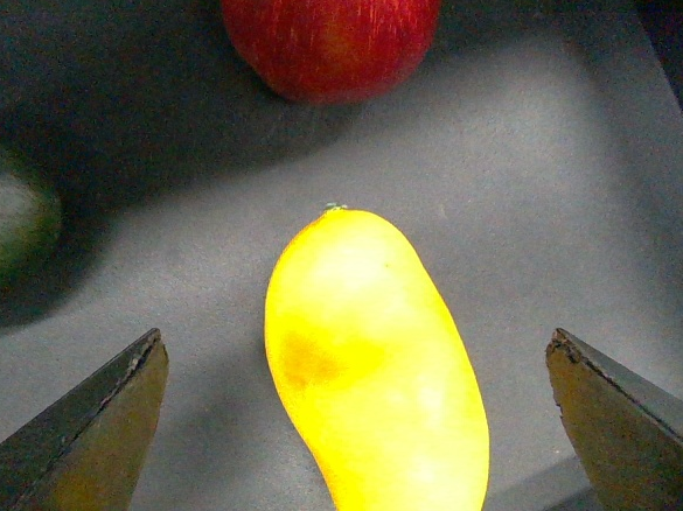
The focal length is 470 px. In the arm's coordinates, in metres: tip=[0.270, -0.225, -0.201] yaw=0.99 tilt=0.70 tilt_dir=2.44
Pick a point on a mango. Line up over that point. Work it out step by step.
Mango: at (374, 337)
Spot straight below the gripper: (327, 335)
Error right in the image ≈ 0.012 m
Error up in the image ≈ 0.000 m
Image right, in the arm's axes = (cos(yaw), sin(yaw)) = (cos(0.99), sin(0.99)) = (0.549, 0.836)
Image up, in the arm's axes = (-sin(yaw), cos(yaw)) = (-0.836, 0.549)
Move = error right × image right + error up × image up = 0.012 × (0.549, 0.836) + 0.000 × (-0.836, 0.549) = (0.007, 0.010) m
New position = tip + move = (0.270, -0.225) + (0.007, 0.010) = (0.277, -0.215) m
Distance to move = √(0.007² + 0.010²) = 0.012 m
Lined up before moving (within 0.02 m)? 0.012 < 0.02, so yes
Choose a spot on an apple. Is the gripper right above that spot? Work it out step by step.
Apple: at (333, 11)
Spot straight below the gripper: (327, 335)
Error right in the image ≈ -0.002 m
Error up in the image ≈ 0.086 m
Image right, in the arm's axes = (cos(yaw), sin(yaw)) = (cos(0.99), sin(0.99)) = (0.549, 0.836)
Image up, in the arm's axes = (-sin(yaw), cos(yaw)) = (-0.836, 0.549)
Move = error right × image right + error up × image up = -0.002 × (0.549, 0.836) + 0.086 × (-0.836, 0.549) = (-0.073, 0.046) m
New position = tip + move = (0.270, -0.225) + (-0.073, 0.046) = (0.197, -0.179) m
Distance to move = √((-0.073)² + 0.046²) = 0.086 m
Lined up (within 0.02 m)? 0.086 ≥ 0.02, so no
